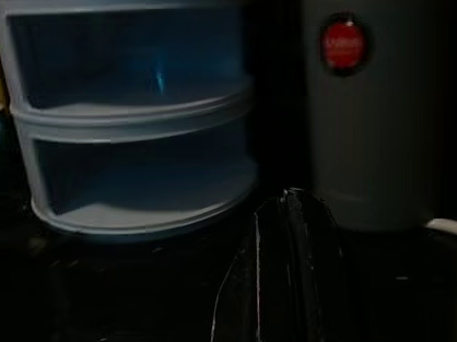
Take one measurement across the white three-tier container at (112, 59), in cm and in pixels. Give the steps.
Actual size ≈ 23.1 cm
Opposite edges: (3, 66), (242, 51)
Size in the image = sqrt((242 - 3)^2 + (66 - 51)^2) = 239 px
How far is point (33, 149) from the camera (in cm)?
37.5
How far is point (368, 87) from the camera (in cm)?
33.7
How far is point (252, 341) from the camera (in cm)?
6.6
